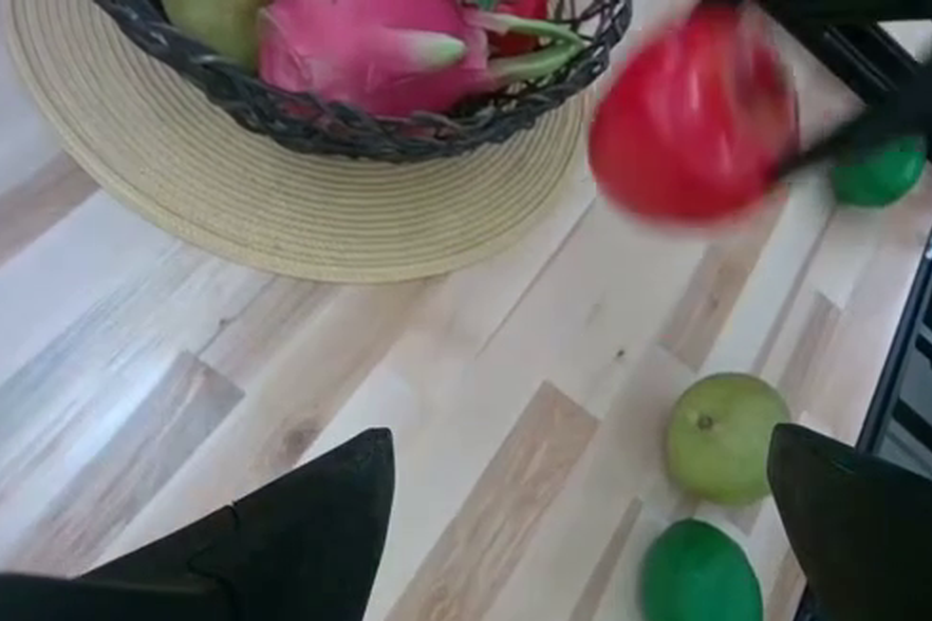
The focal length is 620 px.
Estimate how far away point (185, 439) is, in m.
0.313
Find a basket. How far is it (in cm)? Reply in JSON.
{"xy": [354, 133], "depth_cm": 29.2}
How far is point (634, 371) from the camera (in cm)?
41.9
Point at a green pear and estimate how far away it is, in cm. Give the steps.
Position in the image: (729, 411)
Endpoints: (706, 498), (742, 374)
Span in the image = sqrt((742 - 706)**2 + (498 - 374)**2) = 129 px
True span ~ 7.8 cm
Depth = focal length * true span / span in the image = 620 * 7.8 / 129 = 37.5 cm
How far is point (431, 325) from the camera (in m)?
0.377
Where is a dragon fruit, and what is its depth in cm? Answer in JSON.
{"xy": [388, 56], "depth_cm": 29.1}
